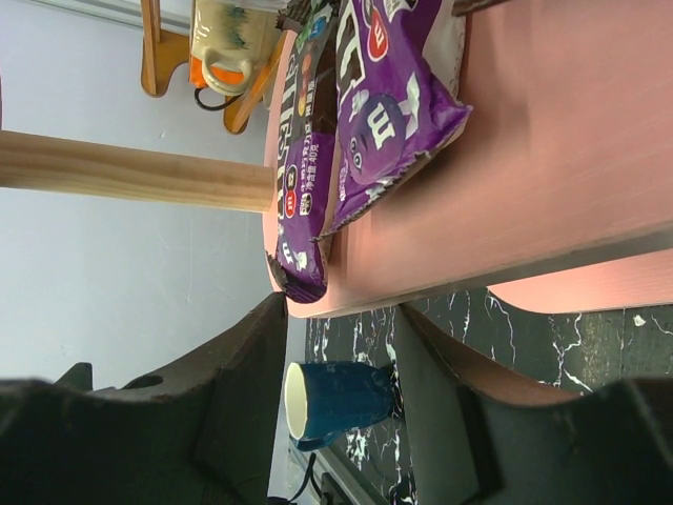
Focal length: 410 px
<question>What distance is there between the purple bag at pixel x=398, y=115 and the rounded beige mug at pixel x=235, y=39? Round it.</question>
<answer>~16 inches</answer>
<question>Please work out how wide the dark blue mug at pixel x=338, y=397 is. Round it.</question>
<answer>~3 inches</answer>
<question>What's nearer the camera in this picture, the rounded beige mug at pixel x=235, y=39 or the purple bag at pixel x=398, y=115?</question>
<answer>The purple bag</answer>
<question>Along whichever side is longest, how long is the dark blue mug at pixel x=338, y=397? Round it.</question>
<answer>~5 inches</answer>
